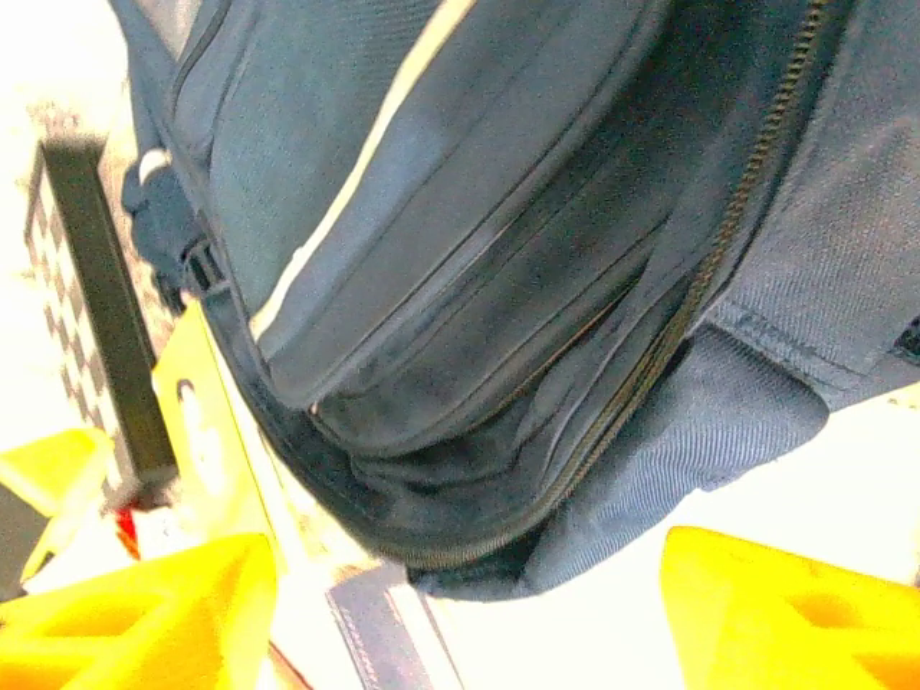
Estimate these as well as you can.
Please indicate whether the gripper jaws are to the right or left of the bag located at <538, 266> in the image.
left
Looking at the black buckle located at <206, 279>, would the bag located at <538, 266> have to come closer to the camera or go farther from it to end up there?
farther
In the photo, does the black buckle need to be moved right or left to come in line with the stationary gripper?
right
